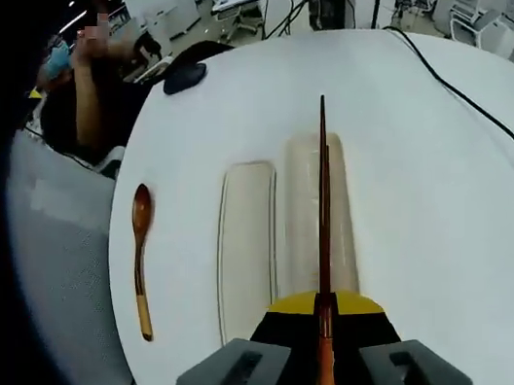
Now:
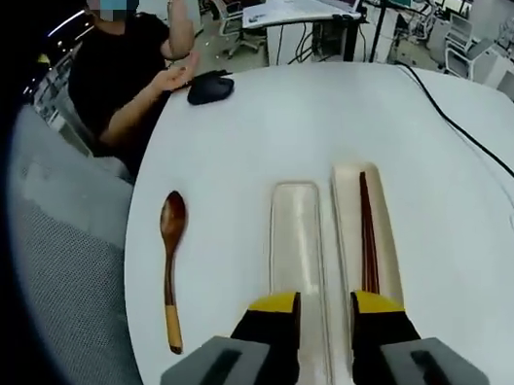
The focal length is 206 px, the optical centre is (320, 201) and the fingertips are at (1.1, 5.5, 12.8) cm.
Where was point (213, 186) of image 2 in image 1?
[177, 174]
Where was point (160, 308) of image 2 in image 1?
[135, 298]
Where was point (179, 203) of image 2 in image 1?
[146, 196]
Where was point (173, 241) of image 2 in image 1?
[142, 234]
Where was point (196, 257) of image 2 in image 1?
[163, 247]
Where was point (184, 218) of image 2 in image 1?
[150, 210]
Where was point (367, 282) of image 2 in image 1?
[322, 272]
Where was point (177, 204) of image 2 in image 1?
[144, 197]
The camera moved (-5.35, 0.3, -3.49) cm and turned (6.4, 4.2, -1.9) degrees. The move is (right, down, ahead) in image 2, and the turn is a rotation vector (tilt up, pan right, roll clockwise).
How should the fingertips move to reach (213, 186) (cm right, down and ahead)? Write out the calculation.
Same point in image 1: (177, 174)
Lens distortion: too large to triangulate
Depth by eye ≈ 22.5 cm
Right of the camera ≈ -12.9 cm
Down from the camera ≈ -1.8 cm
From the fingertips = (right, down, depth) - fingertips = (-12.9, -1.8, 22.5) - (1.1, 5.5, 12.8) = (-14.0, -7.3, 9.7) cm
Between the fingers? no
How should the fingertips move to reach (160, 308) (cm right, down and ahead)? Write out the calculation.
Same point in image 1: (135, 298)
Lens distortion: too large to triangulate
Depth by eye ≈ 15.0 cm
Right of the camera ≈ -17.4 cm
Down from the camera ≈ 11.7 cm
From the fingertips = (right, down, depth) - fingertips = (-17.4, 11.7, 15.0) - (1.1, 5.5, 12.8) = (-18.5, 6.2, 2.2) cm
Between the fingers? no
